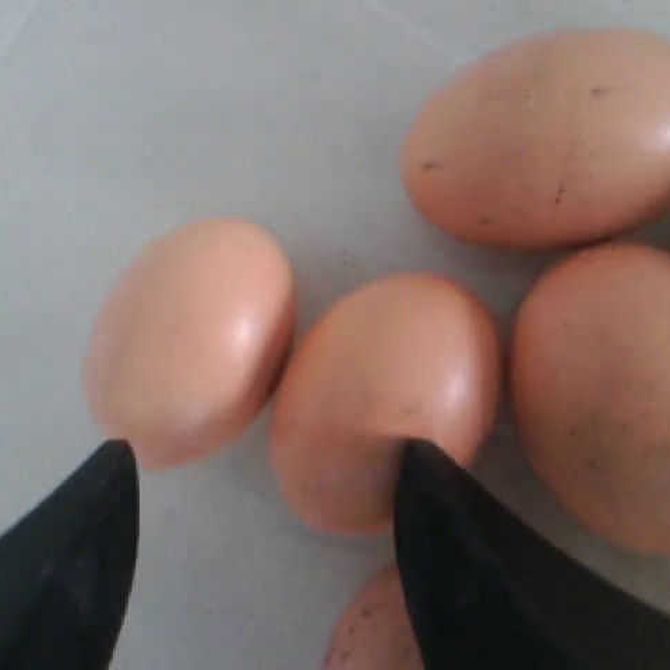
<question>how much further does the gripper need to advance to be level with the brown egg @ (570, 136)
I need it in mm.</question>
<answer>18 millimeters</answer>
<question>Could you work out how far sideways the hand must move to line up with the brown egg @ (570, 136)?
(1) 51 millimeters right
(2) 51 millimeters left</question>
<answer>1</answer>
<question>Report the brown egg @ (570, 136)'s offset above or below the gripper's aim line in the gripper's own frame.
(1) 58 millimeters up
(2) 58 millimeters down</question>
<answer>1</answer>
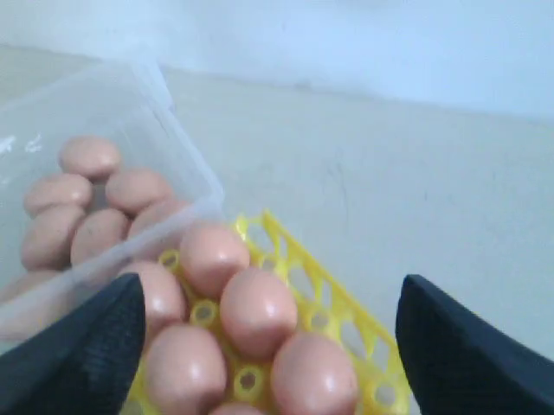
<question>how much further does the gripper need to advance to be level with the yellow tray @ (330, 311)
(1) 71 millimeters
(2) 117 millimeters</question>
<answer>2</answer>
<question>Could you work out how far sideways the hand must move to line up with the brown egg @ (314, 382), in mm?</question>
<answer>19 millimeters right</answer>
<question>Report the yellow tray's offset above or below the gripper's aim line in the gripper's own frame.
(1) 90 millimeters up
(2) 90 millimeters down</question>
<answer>2</answer>
